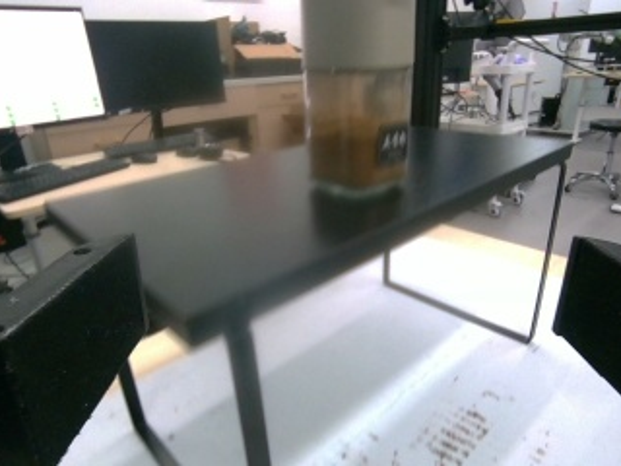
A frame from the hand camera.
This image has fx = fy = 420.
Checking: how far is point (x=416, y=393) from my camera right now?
0.399 m
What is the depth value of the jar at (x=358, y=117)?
0.241 m
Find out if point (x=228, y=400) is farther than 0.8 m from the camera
no
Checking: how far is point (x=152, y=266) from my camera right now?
0.190 m
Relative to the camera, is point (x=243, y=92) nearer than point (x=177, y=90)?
no
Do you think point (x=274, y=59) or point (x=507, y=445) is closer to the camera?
point (x=507, y=445)
